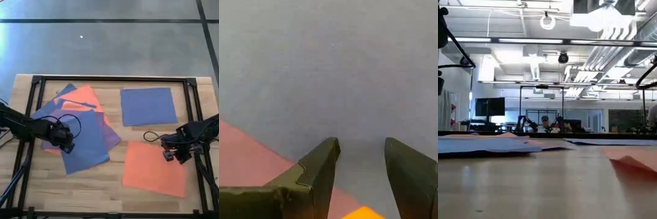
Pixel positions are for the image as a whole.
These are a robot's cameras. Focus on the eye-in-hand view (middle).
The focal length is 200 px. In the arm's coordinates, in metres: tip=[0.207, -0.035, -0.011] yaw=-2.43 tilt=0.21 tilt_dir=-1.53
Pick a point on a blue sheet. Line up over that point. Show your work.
Blue sheet: at (385, 72)
Going straight down, the gripper lands at: (357, 145)
Gap right in the image ≈ 0.014 m
Gap up in the image ≈ 0.039 m
Image right, in the arm's axes = (cos(yaw), sin(yaw)) = (cos(-2.43), sin(-2.43)) = (-0.757, -0.653)
Image up, in the arm's axes = (-sin(yaw), cos(yaw)) = (0.653, -0.757)
Move = gap right × image right + gap up × image up = 0.014 × (-0.757, -0.653) + 0.039 × (0.653, -0.757) = (0.015, -0.039) m
Goal = tip + move = (0.207, -0.035) + (0.015, -0.039) = (0.222, -0.074) m
Distance to move = √(0.015² + (-0.039)²) = 0.042 m
Lined up to begin with (within 0.02 m)? 0.042 ≥ 0.02, so no
